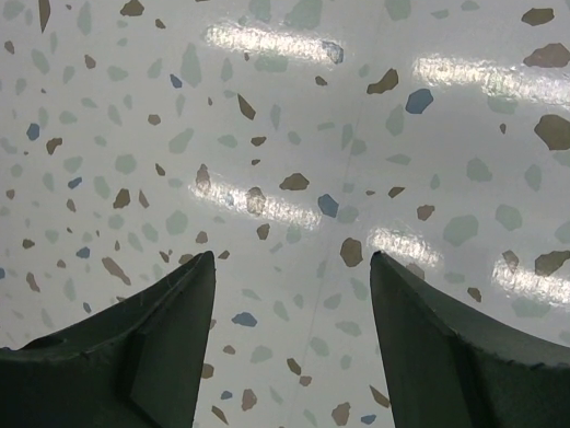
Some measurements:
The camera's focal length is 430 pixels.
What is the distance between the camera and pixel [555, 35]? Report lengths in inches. Maybe 8.1 inches.
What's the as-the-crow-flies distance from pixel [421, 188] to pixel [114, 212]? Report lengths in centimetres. About 22.7 centimetres, straight-line.
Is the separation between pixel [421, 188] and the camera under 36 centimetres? yes
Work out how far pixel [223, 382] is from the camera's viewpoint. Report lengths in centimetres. 33.2 centimetres.
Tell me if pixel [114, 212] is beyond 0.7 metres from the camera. no
